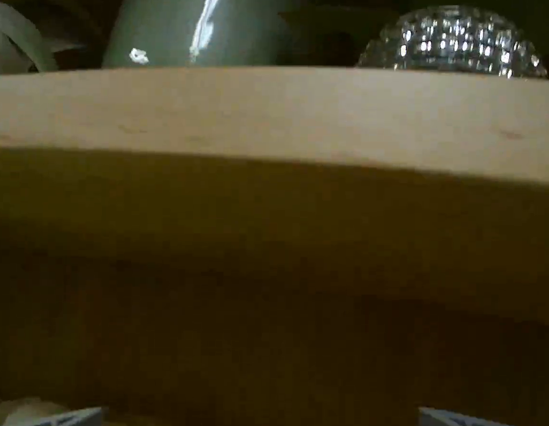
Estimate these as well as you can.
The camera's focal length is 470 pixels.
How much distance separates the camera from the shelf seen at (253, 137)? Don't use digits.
Thirteen centimetres.
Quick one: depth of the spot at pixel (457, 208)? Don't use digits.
Fourteen centimetres.
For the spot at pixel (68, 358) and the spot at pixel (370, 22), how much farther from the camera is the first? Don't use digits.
Twenty centimetres.
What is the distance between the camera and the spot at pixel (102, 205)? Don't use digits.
Twenty-two centimetres.
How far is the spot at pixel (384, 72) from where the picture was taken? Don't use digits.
Thirteen centimetres.
